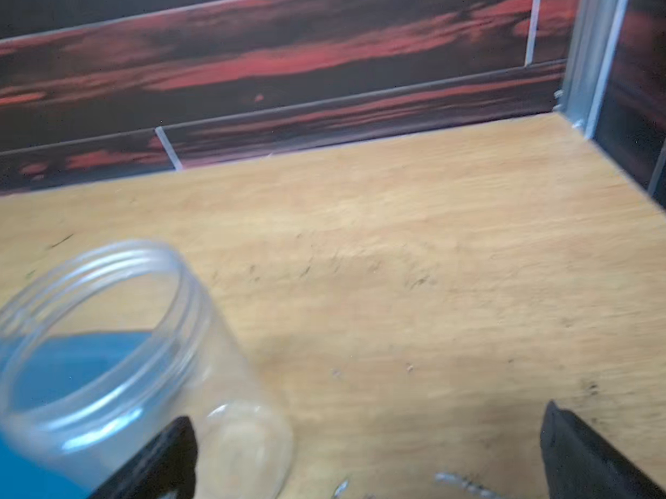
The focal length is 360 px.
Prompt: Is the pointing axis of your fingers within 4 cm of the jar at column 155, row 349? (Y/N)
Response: N

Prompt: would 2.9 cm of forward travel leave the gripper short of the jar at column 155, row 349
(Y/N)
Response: N

